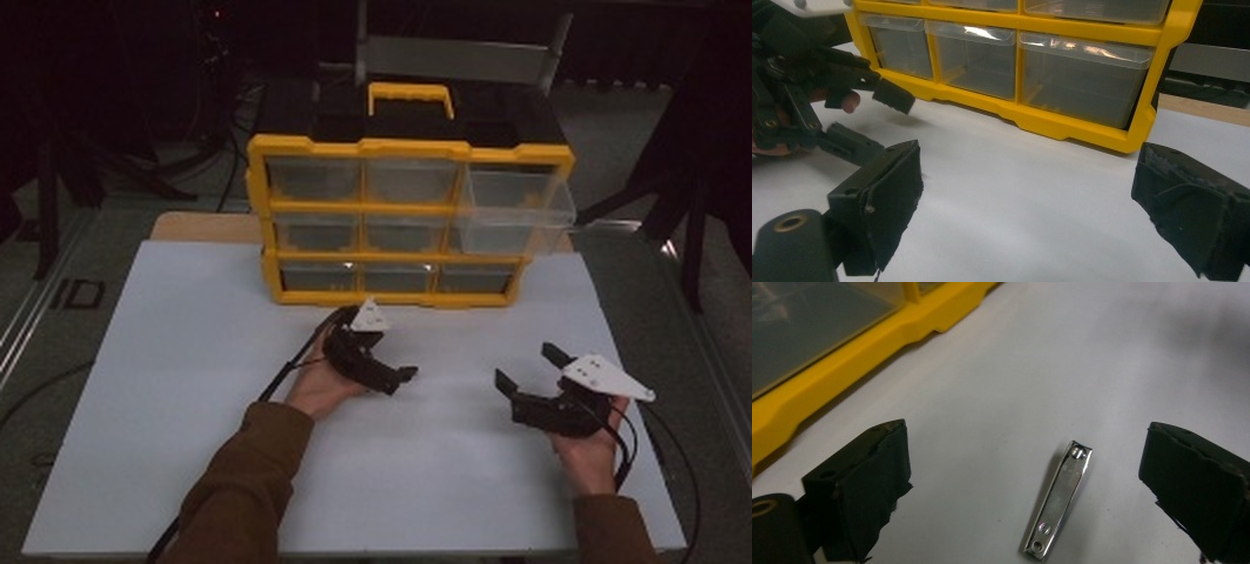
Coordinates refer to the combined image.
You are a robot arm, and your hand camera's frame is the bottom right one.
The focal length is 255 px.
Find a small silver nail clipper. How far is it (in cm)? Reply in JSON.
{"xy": [1058, 503], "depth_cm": 11.1}
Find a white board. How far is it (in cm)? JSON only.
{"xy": [1080, 357], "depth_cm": 18.1}
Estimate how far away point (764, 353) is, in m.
0.108
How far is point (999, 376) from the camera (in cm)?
16.5
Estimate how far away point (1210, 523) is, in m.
0.063
